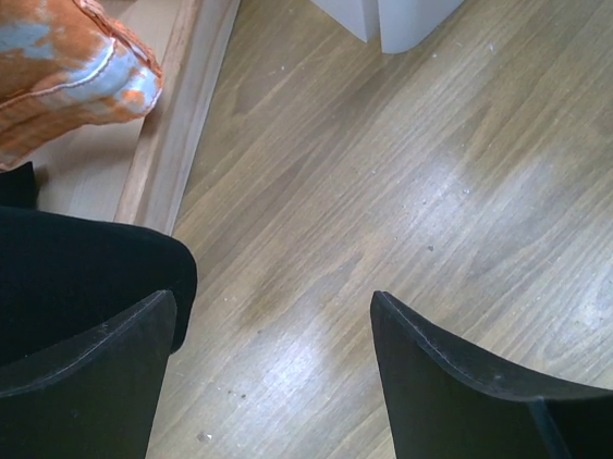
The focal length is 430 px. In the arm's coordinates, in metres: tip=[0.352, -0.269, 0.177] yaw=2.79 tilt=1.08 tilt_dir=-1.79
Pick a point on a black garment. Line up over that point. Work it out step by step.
Black garment: at (29, 278)
Spot straight below the gripper: (336, 316)
Error right in the image ≈ -0.086 m
Error up in the image ≈ 0.008 m
Image right, in the arm's axes = (cos(yaw), sin(yaw)) = (cos(2.79), sin(2.79)) = (-0.939, 0.344)
Image up, in the arm's axes = (-sin(yaw), cos(yaw)) = (-0.344, -0.939)
Move = error right × image right + error up × image up = -0.086 × (-0.939, 0.344) + 0.008 × (-0.344, -0.939) = (0.078, -0.037) m
New position = tip + move = (0.352, -0.269) + (0.078, -0.037) = (0.430, -0.306) m
Distance to move = √(0.078² + (-0.037)²) = 0.086 m
Lined up to begin with (within 0.02 m)? 0.086 ≥ 0.02, so no
